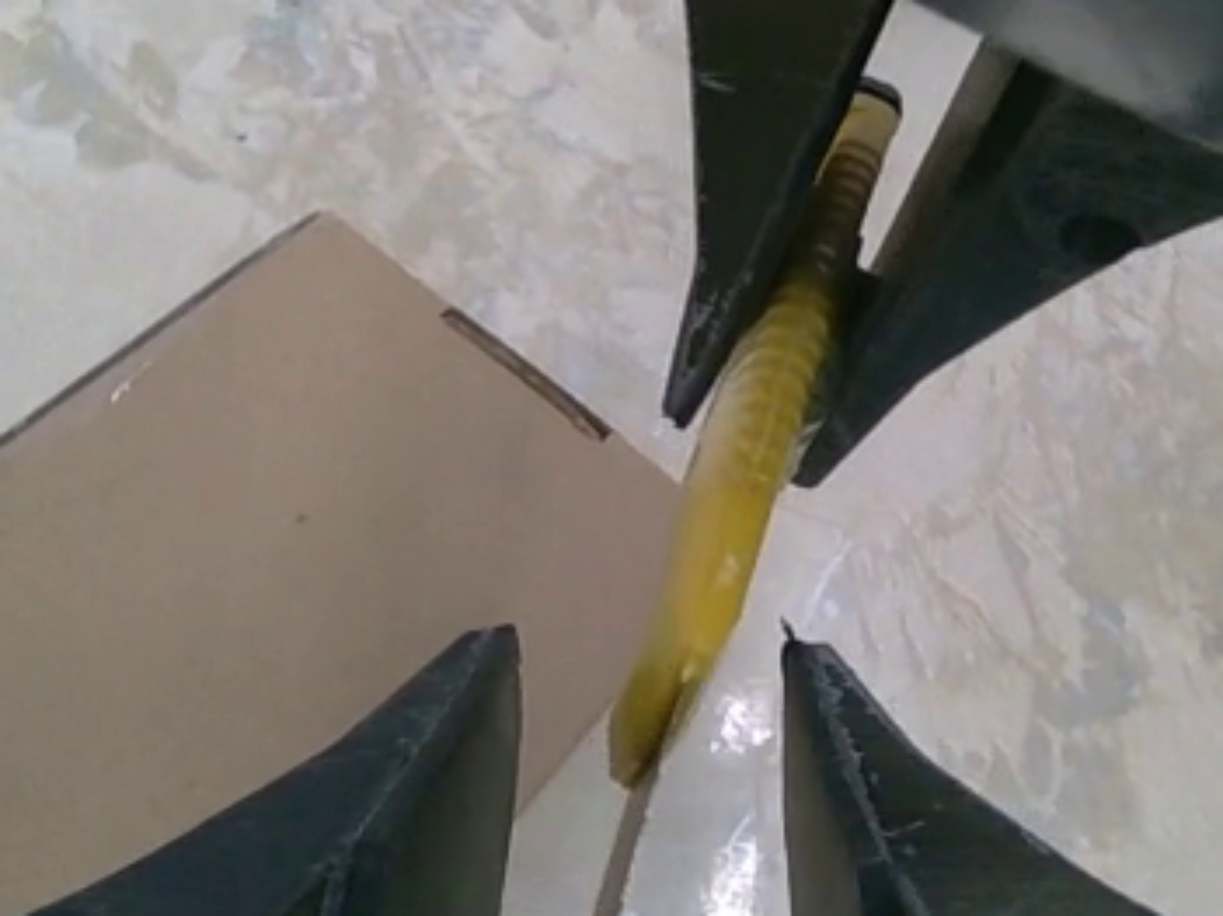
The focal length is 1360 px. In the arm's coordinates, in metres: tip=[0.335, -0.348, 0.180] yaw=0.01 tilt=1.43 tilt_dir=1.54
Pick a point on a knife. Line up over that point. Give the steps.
Knife: pixel (743, 451)
Where the gripper would land: (647, 666)
Error right in the picture ≈ 0.007 m
Error up in the picture ≈ 0.021 m
Picture right, in the arm's axes = (cos(yaw), sin(yaw)) = (cos(0.01), sin(0.01)) = (1.000, 0.010)
Picture up, in the arm's axes = (-sin(yaw), cos(yaw)) = (-0.010, 1.000)
Move = error right × picture right + error up × picture up = 0.007 × (1.000, 0.010) + 0.021 × (-0.010, 1.000) = (0.007, 0.021) m
New position = tip + move = (0.335, -0.348) + (0.007, 0.021) = (0.342, -0.327) m
Distance to move = √(0.007² + 0.021²) = 0.022 m
Lined up before the move (within 0.02 m)? 0.022 ≥ 0.02, so no
